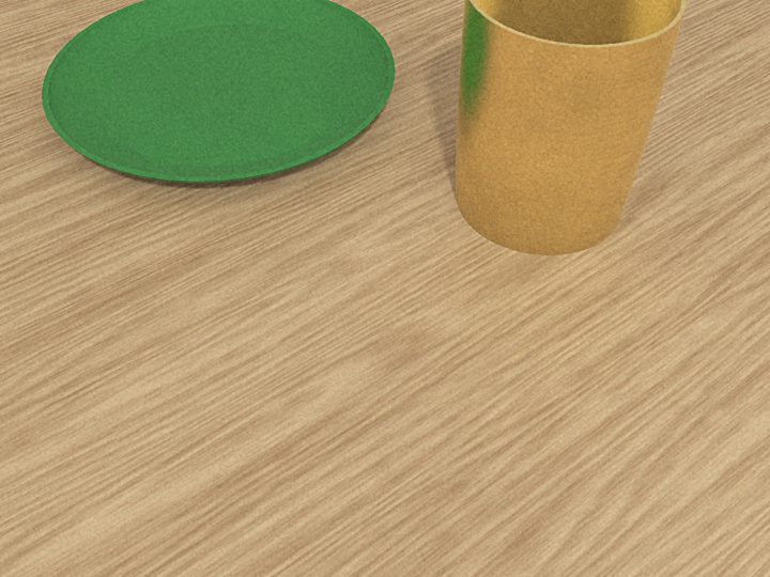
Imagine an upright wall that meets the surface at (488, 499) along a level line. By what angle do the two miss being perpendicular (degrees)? 0
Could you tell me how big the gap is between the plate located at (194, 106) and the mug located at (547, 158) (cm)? 5.6
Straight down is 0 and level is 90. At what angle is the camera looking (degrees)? 44
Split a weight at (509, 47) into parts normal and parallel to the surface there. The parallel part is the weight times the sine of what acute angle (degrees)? 90
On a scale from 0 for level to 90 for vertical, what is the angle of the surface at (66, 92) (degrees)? 25
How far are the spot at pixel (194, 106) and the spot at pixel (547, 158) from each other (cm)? 23.4
